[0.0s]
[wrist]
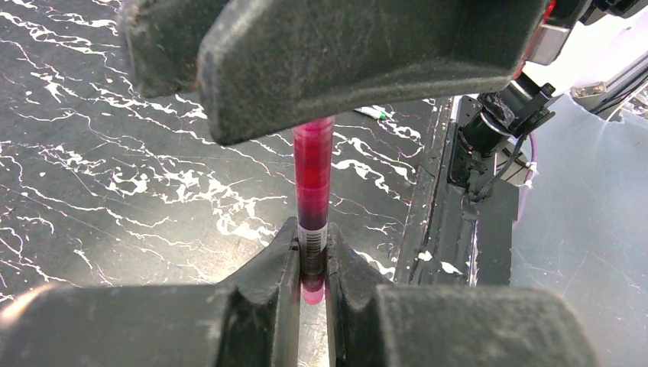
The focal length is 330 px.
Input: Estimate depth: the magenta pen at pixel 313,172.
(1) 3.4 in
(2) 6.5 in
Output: (1)
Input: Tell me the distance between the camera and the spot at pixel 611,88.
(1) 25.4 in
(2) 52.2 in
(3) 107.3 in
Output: (1)
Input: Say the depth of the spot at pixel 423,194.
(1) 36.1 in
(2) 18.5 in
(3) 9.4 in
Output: (2)
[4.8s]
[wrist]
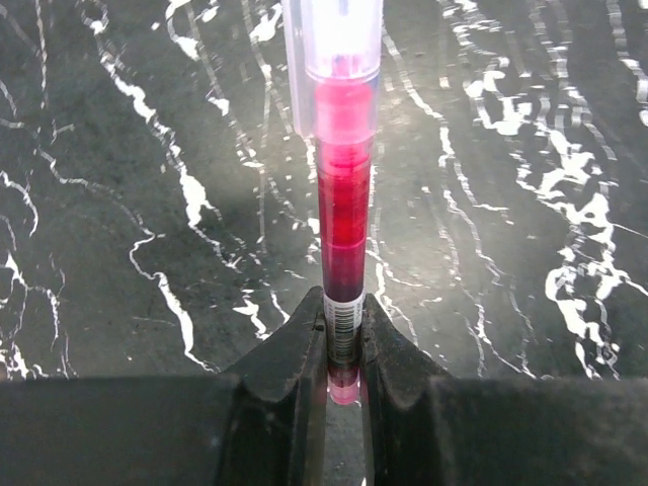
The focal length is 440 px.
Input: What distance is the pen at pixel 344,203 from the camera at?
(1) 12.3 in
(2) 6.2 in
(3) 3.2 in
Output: (3)
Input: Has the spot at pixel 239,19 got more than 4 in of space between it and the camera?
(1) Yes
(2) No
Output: (1)
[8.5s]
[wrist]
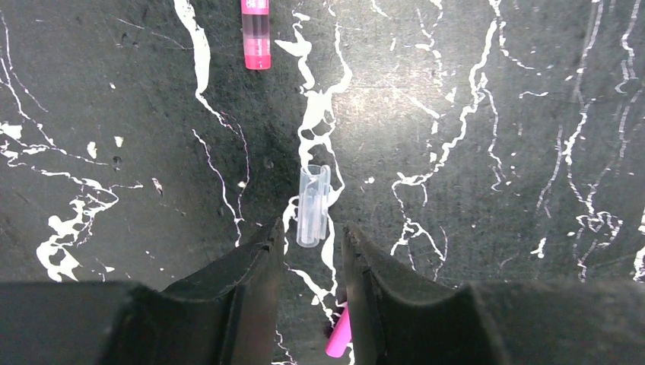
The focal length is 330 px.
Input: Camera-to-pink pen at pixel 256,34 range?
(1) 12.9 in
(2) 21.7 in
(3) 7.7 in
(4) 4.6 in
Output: (4)
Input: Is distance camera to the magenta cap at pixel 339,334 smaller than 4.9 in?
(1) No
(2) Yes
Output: (1)
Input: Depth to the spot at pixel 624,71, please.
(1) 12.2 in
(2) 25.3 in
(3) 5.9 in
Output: (3)
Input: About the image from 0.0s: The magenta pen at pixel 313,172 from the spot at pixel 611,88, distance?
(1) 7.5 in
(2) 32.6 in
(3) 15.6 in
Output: (2)
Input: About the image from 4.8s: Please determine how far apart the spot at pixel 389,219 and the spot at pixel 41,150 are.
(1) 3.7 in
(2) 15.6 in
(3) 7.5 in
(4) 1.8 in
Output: (3)
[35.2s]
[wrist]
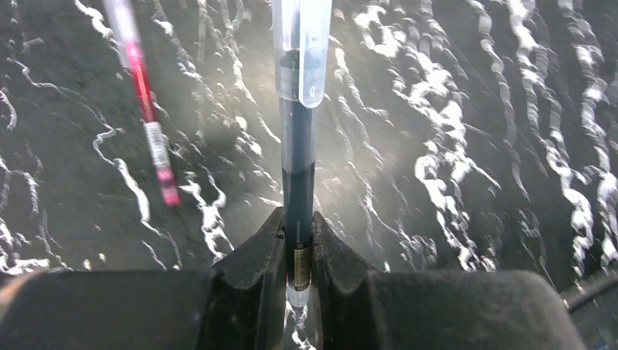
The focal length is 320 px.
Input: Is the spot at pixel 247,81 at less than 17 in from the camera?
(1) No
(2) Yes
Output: (2)
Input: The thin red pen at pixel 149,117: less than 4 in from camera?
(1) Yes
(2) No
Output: (2)
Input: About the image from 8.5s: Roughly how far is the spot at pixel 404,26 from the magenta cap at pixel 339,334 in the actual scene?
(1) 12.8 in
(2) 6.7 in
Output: (2)
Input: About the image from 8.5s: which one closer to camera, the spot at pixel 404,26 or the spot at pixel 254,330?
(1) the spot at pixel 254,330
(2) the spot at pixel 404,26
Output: (1)
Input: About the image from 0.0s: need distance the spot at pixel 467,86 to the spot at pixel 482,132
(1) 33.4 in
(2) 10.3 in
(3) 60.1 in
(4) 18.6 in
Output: (4)
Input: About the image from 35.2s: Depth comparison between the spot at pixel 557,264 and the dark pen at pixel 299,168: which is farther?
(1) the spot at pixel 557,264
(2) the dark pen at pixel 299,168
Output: (1)
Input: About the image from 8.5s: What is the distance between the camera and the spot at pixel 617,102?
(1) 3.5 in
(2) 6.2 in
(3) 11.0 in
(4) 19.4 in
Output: (2)
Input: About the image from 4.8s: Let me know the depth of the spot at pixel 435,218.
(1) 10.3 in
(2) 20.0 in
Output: (1)
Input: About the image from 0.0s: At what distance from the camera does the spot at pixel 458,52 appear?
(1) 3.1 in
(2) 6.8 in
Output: (1)
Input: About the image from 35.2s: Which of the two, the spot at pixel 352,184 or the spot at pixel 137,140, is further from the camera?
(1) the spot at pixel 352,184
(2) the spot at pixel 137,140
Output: (1)
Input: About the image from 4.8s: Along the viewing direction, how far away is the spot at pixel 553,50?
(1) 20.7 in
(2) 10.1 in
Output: (2)
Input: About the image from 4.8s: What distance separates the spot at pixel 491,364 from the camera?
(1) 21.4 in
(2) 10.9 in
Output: (2)
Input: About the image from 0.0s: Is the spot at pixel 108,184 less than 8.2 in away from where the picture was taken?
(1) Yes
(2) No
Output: (2)
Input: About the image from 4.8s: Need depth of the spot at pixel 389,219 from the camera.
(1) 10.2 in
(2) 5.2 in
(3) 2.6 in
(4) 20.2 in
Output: (1)
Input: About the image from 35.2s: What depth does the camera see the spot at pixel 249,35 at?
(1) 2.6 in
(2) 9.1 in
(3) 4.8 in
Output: (2)
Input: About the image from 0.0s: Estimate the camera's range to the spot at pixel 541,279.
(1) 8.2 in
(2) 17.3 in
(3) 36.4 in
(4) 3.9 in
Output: (2)
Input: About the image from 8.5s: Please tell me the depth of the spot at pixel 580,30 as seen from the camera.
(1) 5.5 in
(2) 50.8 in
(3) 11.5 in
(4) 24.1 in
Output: (1)
